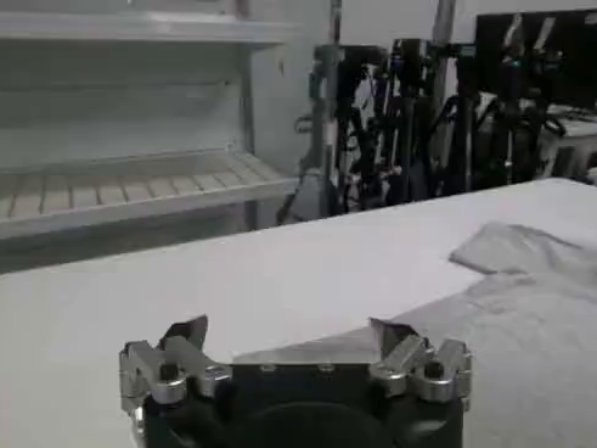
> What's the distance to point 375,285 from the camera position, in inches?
about 19.1 in
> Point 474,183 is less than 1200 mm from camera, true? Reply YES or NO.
NO
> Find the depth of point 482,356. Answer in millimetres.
about 380 mm
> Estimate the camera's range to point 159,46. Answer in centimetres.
about 110.3 cm
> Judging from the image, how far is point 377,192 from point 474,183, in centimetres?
about 38.1 cm
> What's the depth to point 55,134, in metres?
about 1.042 m
